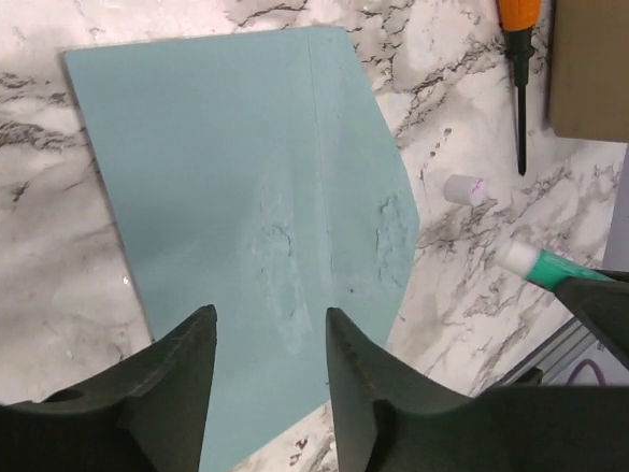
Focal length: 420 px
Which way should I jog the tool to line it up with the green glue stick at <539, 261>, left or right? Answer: right
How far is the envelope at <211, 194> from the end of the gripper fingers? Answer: 7.2 cm
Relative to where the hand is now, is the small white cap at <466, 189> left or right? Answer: right
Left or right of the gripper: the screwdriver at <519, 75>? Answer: right
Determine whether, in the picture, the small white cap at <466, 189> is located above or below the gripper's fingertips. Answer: above
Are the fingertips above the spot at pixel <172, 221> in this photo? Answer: no
